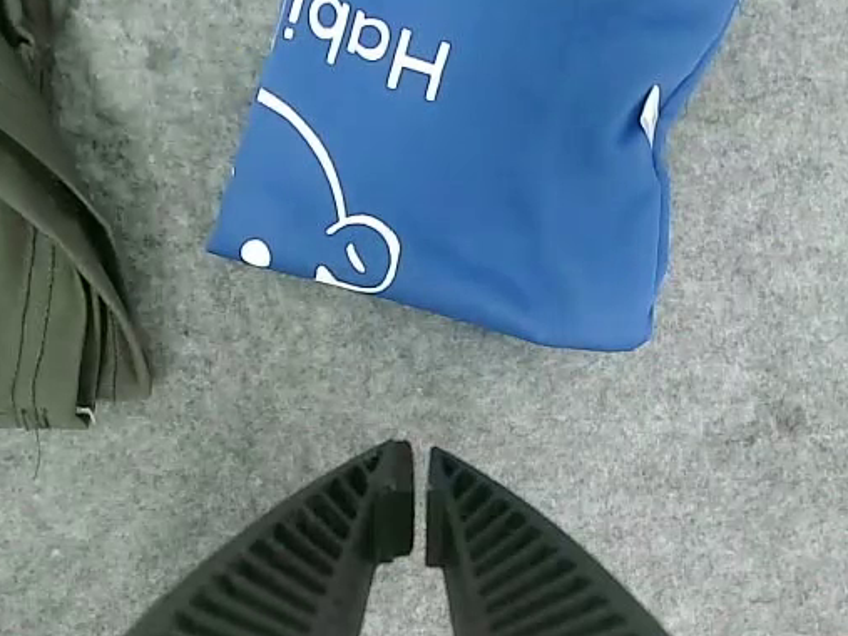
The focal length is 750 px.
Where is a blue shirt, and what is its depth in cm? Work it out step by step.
Pixel: (467, 106)
Edges: (275, 43), (663, 147)
Size in the image = sqrt((663 - 275)^2 + (147 - 43)^2) = 402 px
True size: about 13.4 cm
Depth = focal length * true size / size in the image = 750 * 13.4 / 402 = 25.0 cm
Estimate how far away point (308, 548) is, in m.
0.10
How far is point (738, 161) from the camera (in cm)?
29.6
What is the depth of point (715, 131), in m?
0.29
